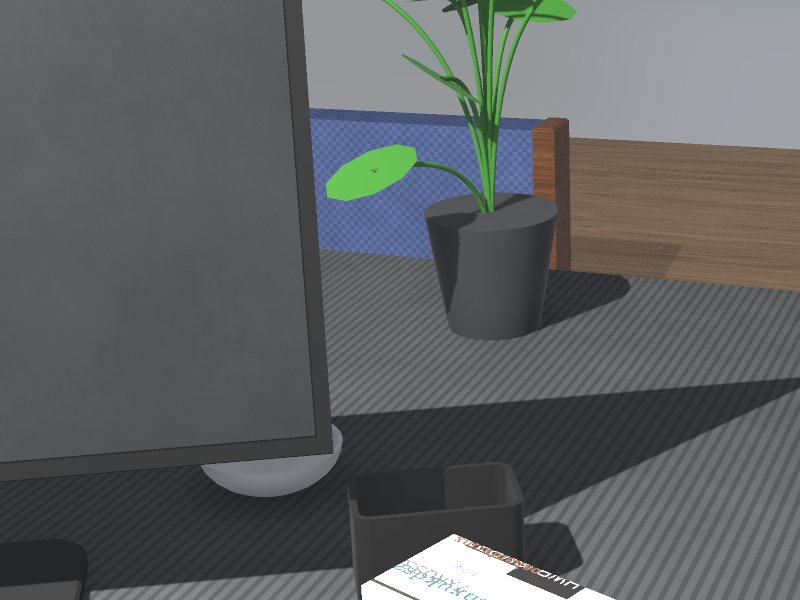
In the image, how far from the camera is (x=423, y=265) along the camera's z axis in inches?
55.07

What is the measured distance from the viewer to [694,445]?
102.2 cm

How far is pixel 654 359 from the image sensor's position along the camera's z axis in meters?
1.164

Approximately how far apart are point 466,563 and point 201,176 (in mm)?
227

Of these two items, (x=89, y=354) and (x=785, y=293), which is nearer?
(x=89, y=354)

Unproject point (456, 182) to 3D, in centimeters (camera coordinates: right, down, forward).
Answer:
(10.9, -22.7, 303.4)

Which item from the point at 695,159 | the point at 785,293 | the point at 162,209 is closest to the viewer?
the point at 162,209

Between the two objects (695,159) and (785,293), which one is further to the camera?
(695,159)

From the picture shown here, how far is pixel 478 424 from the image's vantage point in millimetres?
1070

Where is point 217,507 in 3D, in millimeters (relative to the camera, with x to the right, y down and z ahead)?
(-113, 128, 972)

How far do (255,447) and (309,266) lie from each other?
0.338 feet

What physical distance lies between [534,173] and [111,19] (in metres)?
1.614

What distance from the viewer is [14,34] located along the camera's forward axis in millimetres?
739

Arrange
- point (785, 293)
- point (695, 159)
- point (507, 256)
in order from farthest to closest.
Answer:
point (695, 159) > point (785, 293) > point (507, 256)

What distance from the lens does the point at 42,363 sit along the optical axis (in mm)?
794

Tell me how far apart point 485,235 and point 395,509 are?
0.336 metres

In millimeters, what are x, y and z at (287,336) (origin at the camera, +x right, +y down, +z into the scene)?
(-57, 19, 801)

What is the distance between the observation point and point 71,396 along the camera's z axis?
2.628ft

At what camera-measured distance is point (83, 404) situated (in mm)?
803

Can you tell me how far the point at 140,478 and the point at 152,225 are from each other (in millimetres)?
289

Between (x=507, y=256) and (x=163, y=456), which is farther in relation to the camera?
(x=507, y=256)

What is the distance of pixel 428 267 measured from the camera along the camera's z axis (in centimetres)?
139.3

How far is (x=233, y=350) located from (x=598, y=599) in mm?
229
